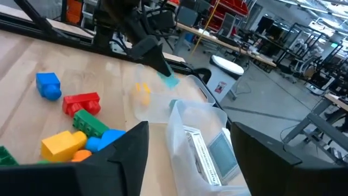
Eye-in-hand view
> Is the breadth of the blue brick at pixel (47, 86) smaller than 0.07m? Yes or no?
Yes
